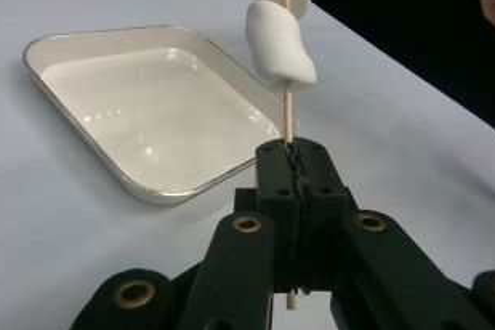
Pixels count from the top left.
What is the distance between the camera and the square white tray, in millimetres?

249 mm.

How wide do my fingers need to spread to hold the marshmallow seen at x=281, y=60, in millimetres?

20 mm.

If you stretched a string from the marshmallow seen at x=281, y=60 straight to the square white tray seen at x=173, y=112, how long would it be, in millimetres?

146 mm.

